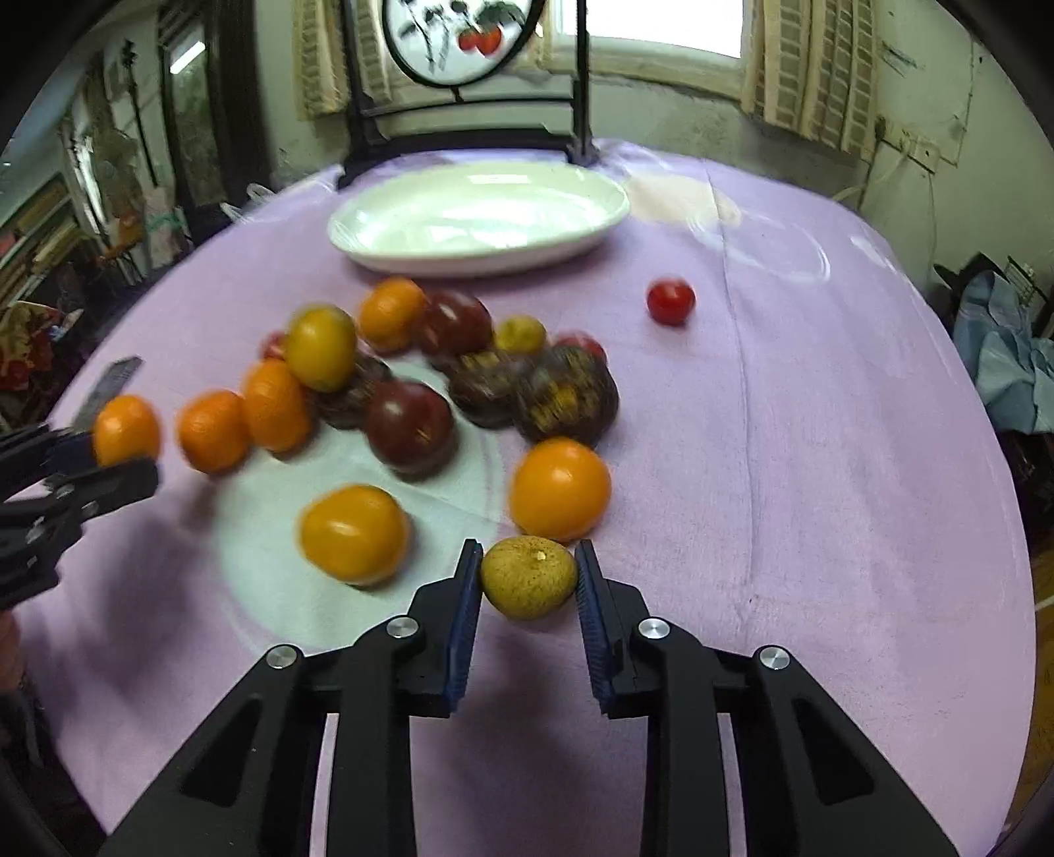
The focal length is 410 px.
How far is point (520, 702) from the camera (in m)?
0.116
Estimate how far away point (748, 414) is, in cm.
18.5
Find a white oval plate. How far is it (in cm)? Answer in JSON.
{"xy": [481, 218], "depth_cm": 32.3}
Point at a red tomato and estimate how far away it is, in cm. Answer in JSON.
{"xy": [671, 298], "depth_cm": 21.7}
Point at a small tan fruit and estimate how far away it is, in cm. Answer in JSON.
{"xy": [528, 575], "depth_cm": 10.8}
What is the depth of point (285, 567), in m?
0.144
